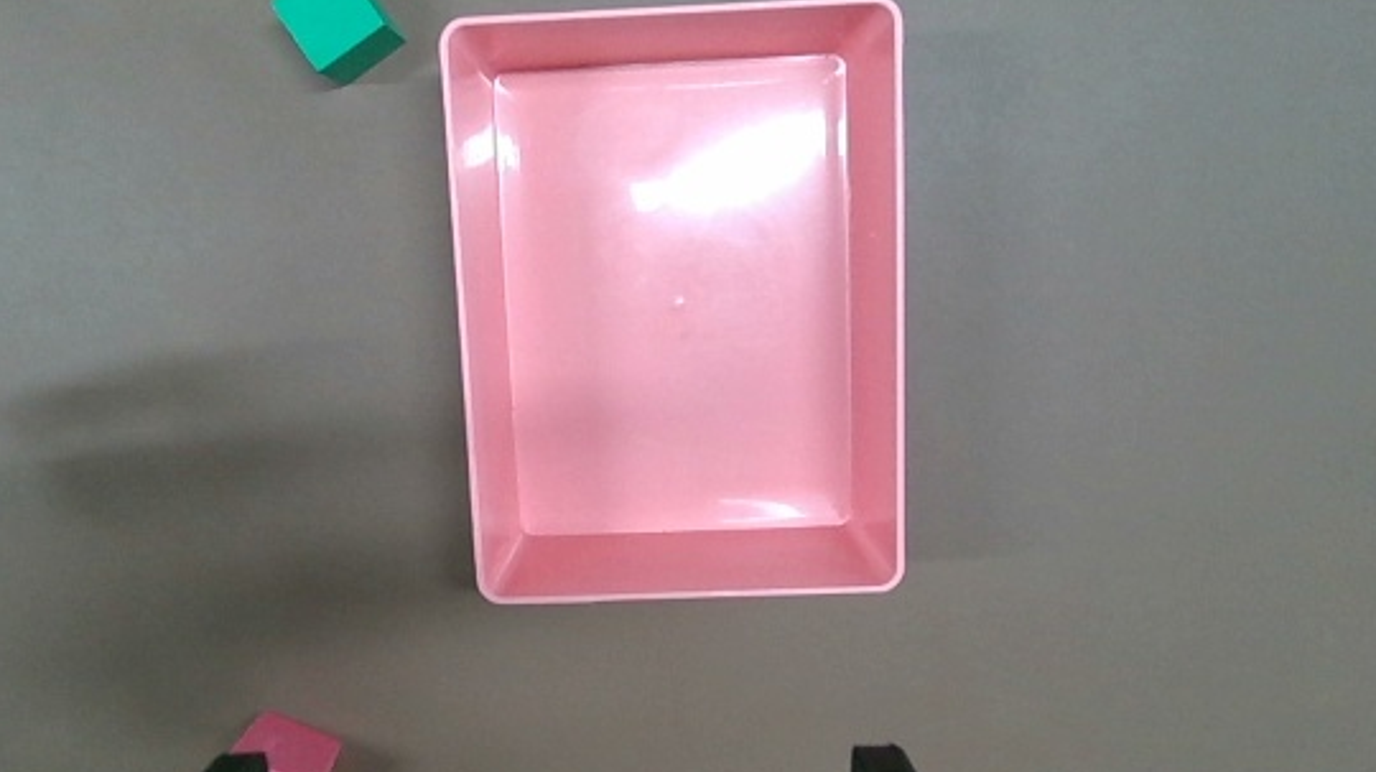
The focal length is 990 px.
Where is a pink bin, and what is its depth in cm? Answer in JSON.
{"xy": [681, 177], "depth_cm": 62.4}
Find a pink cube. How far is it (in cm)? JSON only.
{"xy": [301, 755], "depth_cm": 66.8}
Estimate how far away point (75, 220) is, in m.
0.640
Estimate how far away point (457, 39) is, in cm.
52.9
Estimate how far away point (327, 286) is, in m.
0.642
